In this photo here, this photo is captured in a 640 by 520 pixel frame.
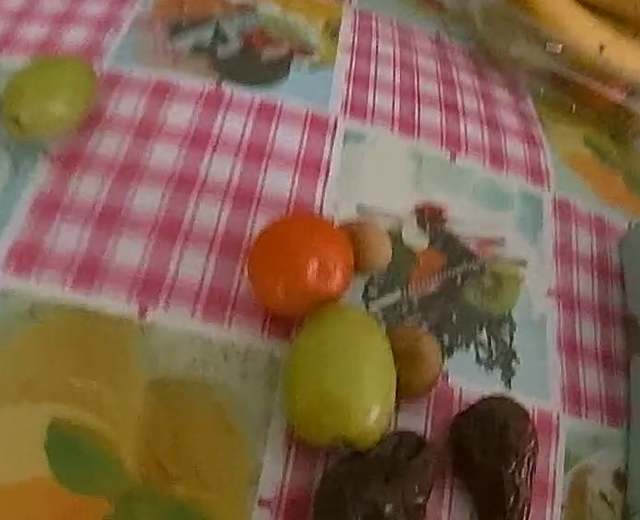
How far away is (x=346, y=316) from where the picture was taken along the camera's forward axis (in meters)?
0.188

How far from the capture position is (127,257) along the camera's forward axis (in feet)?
0.696

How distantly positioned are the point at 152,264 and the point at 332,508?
4.56 inches

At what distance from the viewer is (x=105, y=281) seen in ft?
0.671

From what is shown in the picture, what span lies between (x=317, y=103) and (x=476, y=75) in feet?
0.412

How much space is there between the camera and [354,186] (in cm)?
26.1

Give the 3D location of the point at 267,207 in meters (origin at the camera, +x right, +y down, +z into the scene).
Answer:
(-0.022, -0.023, 0.243)

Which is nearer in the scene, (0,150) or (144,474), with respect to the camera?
(144,474)

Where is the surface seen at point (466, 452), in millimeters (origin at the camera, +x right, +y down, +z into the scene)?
(55, 68, 191)

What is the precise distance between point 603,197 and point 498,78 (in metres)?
0.103

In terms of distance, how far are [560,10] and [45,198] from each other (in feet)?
0.999

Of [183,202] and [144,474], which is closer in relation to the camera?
[144,474]

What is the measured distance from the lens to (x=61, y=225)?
0.694 feet

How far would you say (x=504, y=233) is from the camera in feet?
0.899

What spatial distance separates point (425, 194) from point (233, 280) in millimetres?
108

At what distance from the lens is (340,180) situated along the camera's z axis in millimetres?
260

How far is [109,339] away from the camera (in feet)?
0.633

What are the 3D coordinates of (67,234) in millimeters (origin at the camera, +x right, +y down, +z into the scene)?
(-101, -13, 210)

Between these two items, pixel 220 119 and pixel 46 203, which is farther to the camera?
pixel 220 119

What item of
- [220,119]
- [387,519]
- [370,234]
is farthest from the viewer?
[220,119]

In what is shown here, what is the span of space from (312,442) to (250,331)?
0.052 meters

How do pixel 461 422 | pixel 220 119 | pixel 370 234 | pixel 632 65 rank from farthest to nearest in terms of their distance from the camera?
pixel 632 65 → pixel 220 119 → pixel 370 234 → pixel 461 422

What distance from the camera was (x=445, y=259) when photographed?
0.839ft
